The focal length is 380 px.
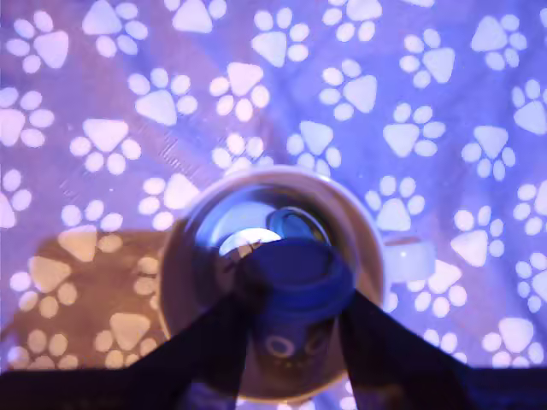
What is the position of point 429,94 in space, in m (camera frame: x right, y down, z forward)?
(0.086, -0.064, 0.218)

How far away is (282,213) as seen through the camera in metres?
0.188

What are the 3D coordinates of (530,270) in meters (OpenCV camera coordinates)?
(0.143, 0.035, 0.219)

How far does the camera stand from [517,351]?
216 millimetres

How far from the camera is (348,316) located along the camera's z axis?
10.5cm

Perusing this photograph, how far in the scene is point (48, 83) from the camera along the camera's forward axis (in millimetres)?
204

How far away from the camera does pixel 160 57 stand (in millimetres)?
208

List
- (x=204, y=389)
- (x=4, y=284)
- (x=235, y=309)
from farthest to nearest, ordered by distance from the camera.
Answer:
(x=4, y=284) > (x=235, y=309) > (x=204, y=389)

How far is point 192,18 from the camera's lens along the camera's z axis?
0.210 metres

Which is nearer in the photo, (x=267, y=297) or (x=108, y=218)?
(x=267, y=297)

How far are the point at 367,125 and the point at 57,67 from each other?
0.169 meters

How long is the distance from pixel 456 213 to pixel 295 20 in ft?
0.458

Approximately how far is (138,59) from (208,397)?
0.182 m

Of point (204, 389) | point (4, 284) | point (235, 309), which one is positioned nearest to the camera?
point (204, 389)

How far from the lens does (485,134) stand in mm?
218

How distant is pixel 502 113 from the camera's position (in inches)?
8.64

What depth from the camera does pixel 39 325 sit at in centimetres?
20.2

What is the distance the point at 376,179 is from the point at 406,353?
145 millimetres

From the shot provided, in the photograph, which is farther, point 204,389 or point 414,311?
point 414,311

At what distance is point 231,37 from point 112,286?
0.148m

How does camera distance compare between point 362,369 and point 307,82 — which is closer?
point 362,369

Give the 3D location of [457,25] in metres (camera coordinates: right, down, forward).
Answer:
(0.103, -0.104, 0.220)

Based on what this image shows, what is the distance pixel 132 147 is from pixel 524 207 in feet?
0.719
